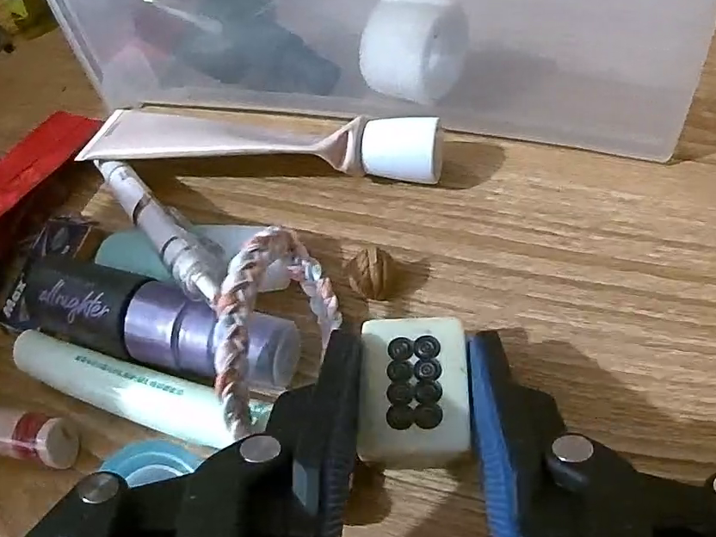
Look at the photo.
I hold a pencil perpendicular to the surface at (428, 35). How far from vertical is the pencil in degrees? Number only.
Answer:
86
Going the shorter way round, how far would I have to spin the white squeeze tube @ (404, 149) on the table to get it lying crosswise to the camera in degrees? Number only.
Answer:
13
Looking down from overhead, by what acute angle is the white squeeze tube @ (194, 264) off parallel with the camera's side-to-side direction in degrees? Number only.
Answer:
48
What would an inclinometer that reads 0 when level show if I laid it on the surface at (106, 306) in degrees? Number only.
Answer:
9
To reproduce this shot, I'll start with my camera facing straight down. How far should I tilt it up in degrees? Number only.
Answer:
36
